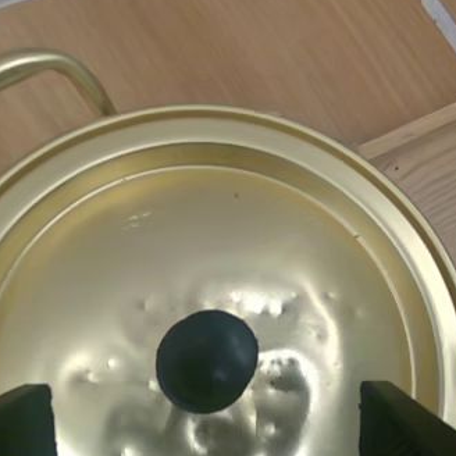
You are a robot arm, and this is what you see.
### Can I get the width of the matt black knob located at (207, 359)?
Approximately 27 mm

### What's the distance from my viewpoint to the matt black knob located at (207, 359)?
Approximately 135 mm

